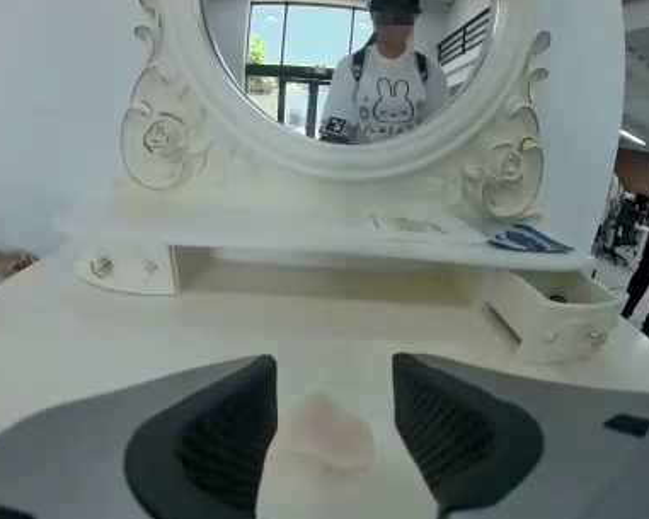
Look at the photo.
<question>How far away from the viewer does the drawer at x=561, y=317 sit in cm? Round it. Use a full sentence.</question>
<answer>The distance from the camera to the drawer at x=561, y=317 is 20 centimeters.</answer>
